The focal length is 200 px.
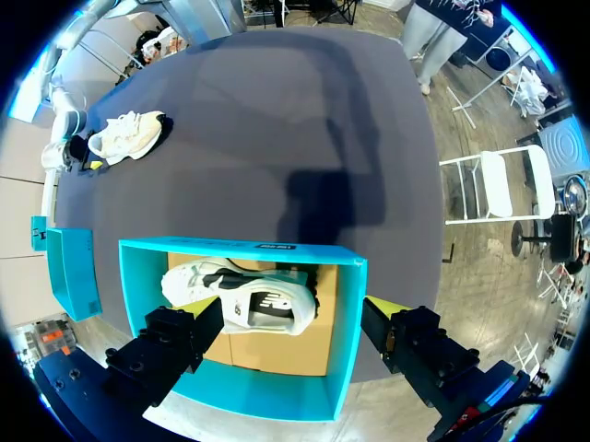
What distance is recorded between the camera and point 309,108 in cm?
35.2

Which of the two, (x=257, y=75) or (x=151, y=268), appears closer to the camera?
(x=151, y=268)

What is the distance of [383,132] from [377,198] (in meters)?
0.146

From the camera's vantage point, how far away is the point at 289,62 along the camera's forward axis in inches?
14.08

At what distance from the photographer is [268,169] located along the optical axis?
354mm

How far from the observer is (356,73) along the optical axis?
347 mm

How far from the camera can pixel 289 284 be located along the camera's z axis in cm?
27.6

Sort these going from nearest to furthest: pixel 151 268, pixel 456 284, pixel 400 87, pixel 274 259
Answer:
pixel 274 259 < pixel 151 268 < pixel 400 87 < pixel 456 284

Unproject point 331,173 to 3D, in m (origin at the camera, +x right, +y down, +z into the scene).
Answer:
(0.070, -0.095, 0.347)

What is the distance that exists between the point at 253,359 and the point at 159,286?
0.254 meters

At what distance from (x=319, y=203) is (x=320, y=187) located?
2.9 centimetres

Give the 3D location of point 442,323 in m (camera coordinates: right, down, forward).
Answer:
(1.172, 0.774, 1.043)

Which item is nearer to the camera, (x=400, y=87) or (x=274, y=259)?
(x=274, y=259)

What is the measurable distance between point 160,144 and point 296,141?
33.9 cm

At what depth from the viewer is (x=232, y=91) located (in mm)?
364

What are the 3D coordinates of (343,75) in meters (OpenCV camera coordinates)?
(0.118, -0.351, 0.349)

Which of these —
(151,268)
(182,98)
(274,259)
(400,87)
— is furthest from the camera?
(182,98)

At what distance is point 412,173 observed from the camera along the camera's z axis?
337 mm

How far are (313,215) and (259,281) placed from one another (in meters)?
0.150

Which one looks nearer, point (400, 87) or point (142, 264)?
point (142, 264)

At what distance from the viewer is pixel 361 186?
343 mm

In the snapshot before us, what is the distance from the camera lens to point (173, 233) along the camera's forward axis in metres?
0.364

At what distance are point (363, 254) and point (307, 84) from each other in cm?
38.3
